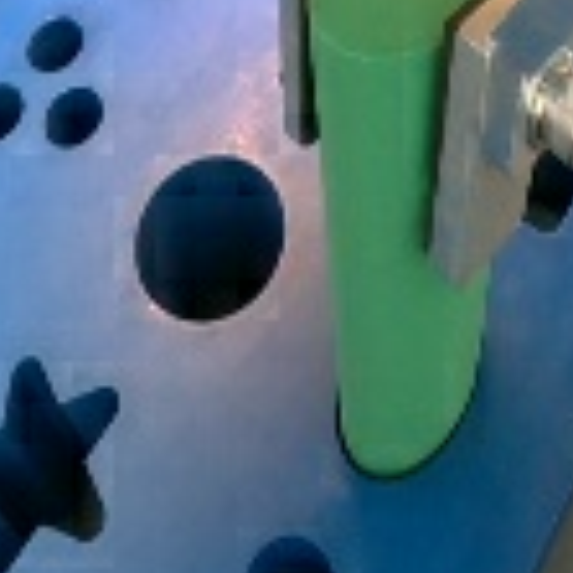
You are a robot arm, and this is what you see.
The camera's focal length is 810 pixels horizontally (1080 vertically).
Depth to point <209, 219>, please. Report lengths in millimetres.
Roughly 258 millimetres from the viewpoint.
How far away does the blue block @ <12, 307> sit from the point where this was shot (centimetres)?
Somewhere near 22.9 centimetres.
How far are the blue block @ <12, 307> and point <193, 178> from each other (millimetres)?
Close to 58 millimetres.
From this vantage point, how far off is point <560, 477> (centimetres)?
The depth is 18.9 centimetres.
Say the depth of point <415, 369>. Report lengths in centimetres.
I'd estimate 17.2 centimetres.
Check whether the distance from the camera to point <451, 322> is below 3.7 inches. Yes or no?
no
